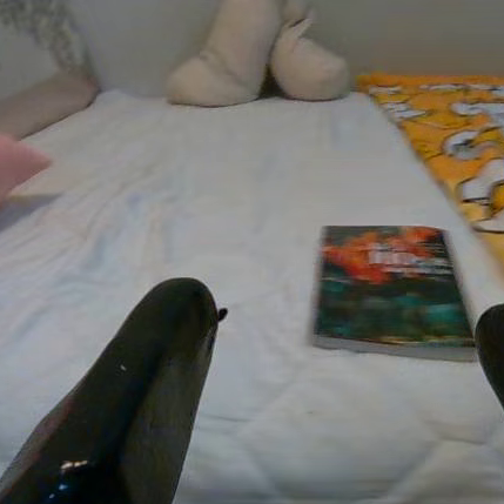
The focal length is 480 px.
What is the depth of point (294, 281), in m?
0.472
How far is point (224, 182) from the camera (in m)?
0.725
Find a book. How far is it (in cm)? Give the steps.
Location: (387, 287)
Edges: (318, 285), (462, 295)
Size in pixels = √((462 − 318)² + (295 − 285)²) = 144 px
True size ≈ 13.4 cm
Depth = focal length × true size ÷ size in pixels = 480 × 13.4 ÷ 144 = 44.7 cm
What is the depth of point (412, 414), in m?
0.355
